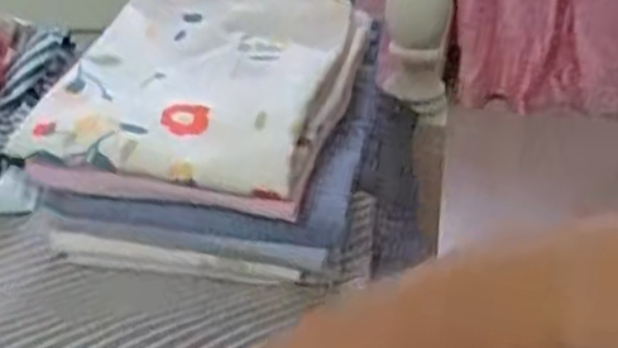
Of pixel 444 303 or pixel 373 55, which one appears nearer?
pixel 444 303

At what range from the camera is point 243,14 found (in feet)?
2.254

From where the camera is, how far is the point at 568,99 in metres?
2.027

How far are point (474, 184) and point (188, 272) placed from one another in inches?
42.31

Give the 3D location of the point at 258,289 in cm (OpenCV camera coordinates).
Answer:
(-3.3, 7.4, 61.6)

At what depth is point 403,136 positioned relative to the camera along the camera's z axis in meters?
0.871

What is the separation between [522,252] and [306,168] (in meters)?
0.226

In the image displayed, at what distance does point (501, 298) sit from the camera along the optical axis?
0.376 meters

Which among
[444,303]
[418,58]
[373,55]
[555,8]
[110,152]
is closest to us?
[444,303]

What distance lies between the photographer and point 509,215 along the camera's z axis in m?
1.677

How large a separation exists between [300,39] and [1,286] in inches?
10.55

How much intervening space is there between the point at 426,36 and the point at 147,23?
30.2cm

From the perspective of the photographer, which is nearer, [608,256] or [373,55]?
[608,256]

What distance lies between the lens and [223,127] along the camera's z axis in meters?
0.575

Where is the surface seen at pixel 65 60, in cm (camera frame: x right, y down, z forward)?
(-20.4, -9.5, 77.9)

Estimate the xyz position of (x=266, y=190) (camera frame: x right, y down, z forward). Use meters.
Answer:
(-0.025, 0.010, 0.556)

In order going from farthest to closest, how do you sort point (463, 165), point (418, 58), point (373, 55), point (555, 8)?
1. point (555, 8)
2. point (463, 165)
3. point (418, 58)
4. point (373, 55)

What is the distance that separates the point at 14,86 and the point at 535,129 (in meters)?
1.049

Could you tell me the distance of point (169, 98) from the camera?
2.035ft

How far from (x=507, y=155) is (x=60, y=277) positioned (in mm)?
1097

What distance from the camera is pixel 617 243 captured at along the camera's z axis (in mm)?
375

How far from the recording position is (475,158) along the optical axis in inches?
63.09

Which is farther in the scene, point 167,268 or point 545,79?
point 545,79
